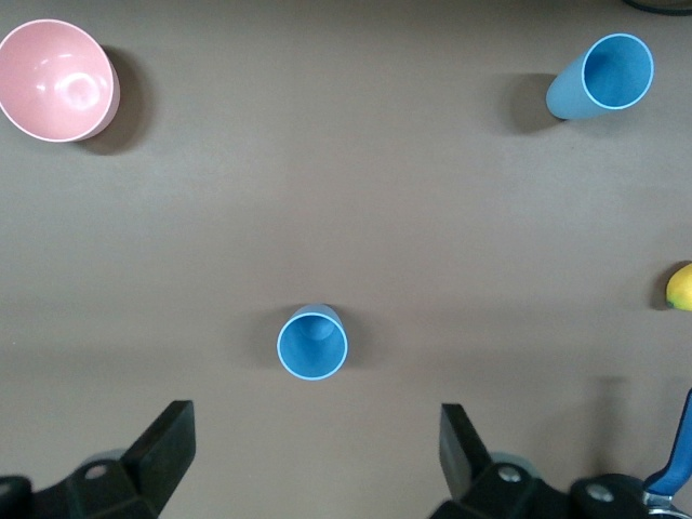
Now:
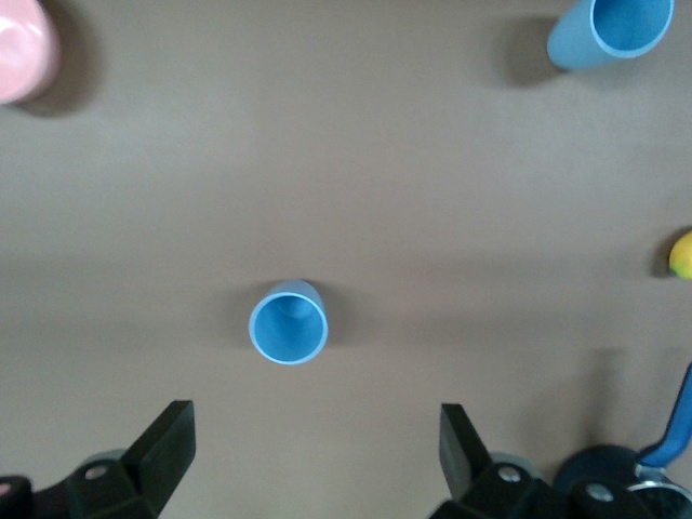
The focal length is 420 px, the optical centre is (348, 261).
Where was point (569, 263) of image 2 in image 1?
[572, 293]
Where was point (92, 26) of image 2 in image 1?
[148, 77]
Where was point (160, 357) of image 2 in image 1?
[187, 374]
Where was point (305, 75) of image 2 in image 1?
[331, 120]
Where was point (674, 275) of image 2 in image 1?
[671, 306]
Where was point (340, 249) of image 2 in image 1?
[358, 276]
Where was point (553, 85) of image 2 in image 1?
[552, 133]
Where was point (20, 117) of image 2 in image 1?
[79, 153]
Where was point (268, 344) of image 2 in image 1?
[291, 360]
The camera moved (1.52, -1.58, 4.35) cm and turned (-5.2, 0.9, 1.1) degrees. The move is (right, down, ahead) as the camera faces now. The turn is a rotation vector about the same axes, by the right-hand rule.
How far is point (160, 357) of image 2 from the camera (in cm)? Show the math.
In image 1: (187, 374)
Lens distortion: small
Without the rotation = (187, 374) rotated by (5.2, -0.9, -1.1) degrees = (185, 338)
Parallax in x = 185 - 160 = 25 px
Pixels from centre = 185 - 348 = -163 px
Depth = (focal length · move right - pixels from centre · move ahead) / parallax = (420 · 1.52 - (-163) · 4.35) / 25 = (638.4 - (-709.05)) / 25 = 1347.45 / 25 = 53.9 cm
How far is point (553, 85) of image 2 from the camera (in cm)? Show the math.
In image 1: (552, 133)
Lens distortion: small
Without the rotation = (552, 133) rotated by (5.2, -0.9, -1.1) degrees = (548, 87)
Parallax in x = 548 - 553 = -5 px, too small to triangulate
Depth by eye ≈ 48.8 cm
